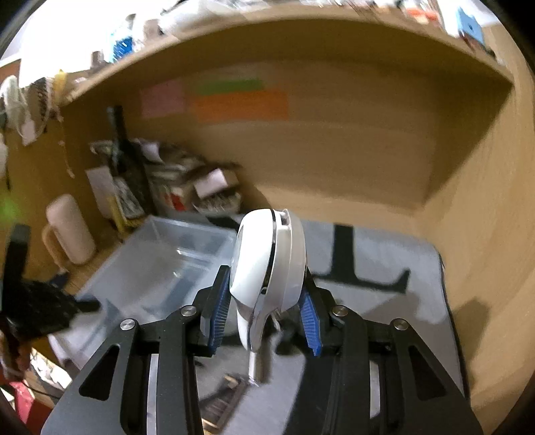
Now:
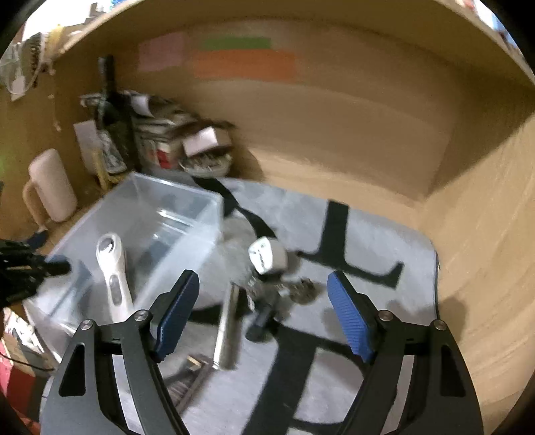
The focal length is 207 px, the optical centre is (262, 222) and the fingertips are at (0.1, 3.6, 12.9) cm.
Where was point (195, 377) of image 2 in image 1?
[233, 393]
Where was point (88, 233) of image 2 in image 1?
[114, 274]
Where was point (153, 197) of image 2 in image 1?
[172, 238]
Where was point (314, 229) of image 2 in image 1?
[324, 251]
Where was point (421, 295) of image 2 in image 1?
[430, 295]
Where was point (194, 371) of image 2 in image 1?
[231, 388]
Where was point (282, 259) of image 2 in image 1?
[298, 281]
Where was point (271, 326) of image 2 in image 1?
[297, 341]
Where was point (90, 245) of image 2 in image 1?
[117, 284]
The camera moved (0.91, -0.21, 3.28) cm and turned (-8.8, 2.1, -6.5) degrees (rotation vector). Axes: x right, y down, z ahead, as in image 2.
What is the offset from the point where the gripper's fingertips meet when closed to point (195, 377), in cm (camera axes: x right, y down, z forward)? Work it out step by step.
Match in image 1: (233, 393)
Lens distortion: too large to triangulate
Estimated depth: about 15.1 cm
Right of the camera: about -6.5 cm
Down from the camera: about 15.0 cm
Offset = (right, down, depth) - fingertips = (-6.5, 15.0, 15.1) - (0.1, 3.6, 12.9) = (-6.6, 11.4, 2.2) cm
Between the fingers? no
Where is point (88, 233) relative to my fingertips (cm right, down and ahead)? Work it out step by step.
Match in image 1: (114, 274)
Lens distortion: too large to triangulate
Estimated depth: about 20.6 cm
Right of the camera: about -23.5 cm
Down from the camera: about 1.5 cm
Offset = (right, down, depth) - fingertips = (-23.5, 1.5, 20.6) - (0.1, 3.6, 12.9) = (-23.6, -2.1, 7.7) cm
Between the fingers? no
